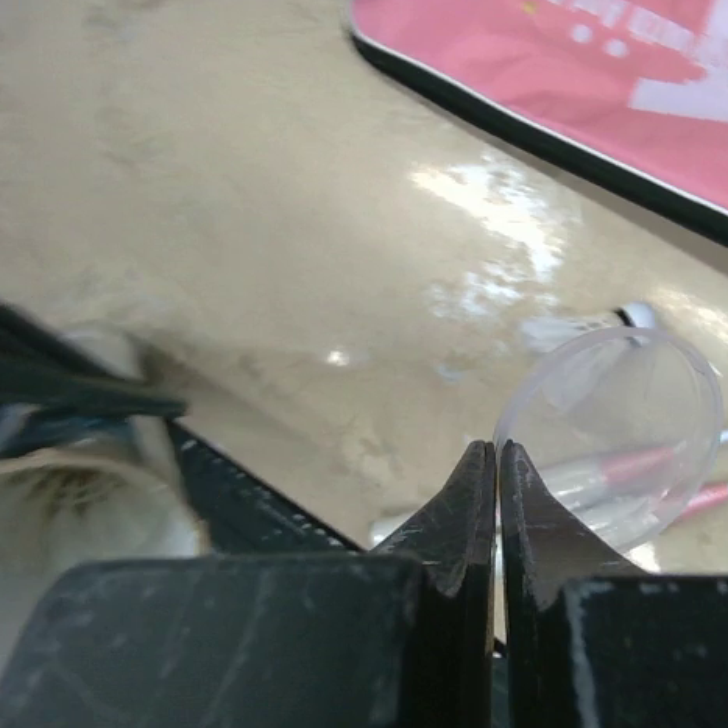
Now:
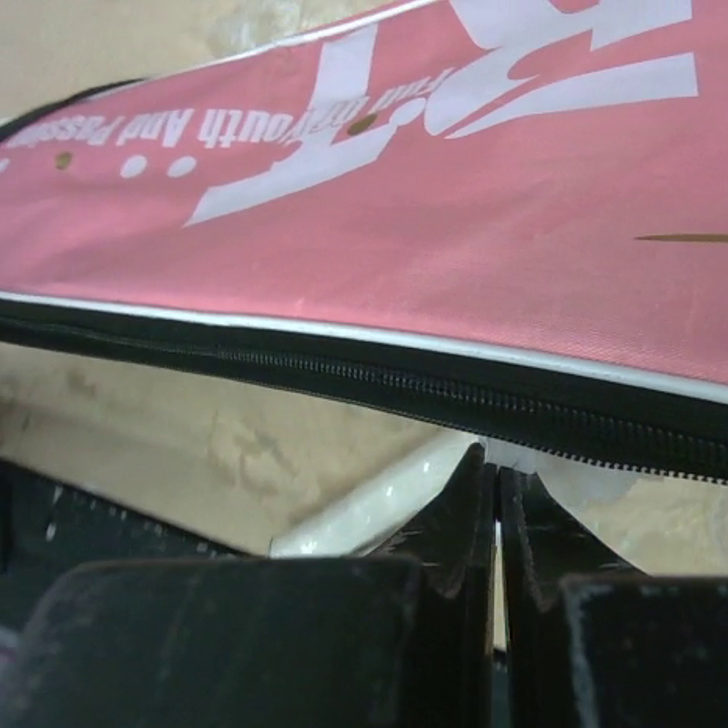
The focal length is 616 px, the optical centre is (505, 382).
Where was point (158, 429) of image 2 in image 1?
[300, 417]
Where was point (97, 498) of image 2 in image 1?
[222, 457]
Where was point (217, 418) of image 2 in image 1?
[354, 421]
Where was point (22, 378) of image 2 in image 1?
[201, 349]
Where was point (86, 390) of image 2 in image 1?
[252, 372]
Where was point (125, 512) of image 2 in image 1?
[243, 473]
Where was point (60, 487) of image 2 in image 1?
[193, 440]
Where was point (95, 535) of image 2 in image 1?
[207, 486]
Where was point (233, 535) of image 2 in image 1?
[328, 514]
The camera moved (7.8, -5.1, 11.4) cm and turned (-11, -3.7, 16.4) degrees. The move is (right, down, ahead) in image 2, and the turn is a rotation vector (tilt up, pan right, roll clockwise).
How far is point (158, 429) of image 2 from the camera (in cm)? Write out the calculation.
In image 1: (300, 417)
Lens distortion: small
Corrected for the turn = (300, 417) rotated by (11, 3.7, -16.4) degrees = (344, 350)
Shift in x = 344 - 158 = 186 px
Pixels from centre = 344 - 505 = -161 px
Depth = (focal length * move right - pixels from centre * move ahead) / shift = (616 * 7.8 - (-161) * 11.4) / 186 = (4804.8 - (-1835.4)) / 186 = 6640.2 / 186 = 35.7 cm
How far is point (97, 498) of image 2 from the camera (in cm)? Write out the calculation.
In image 1: (222, 457)
Lens distortion: small
Corrected for the turn = (222, 457) rotated by (11, 3.7, -16.4) degrees = (287, 408)
Shift in x = 287 - 97 = 190 px
Pixels from centre = 287 - 505 = -218 px
Depth = (focal length * move right - pixels from centre * move ahead) / shift = (616 * 7.8 - (-218) * 11.4) / 190 = (4804.8 - (-2485.2)) / 190 = 7290 / 190 = 38.4 cm
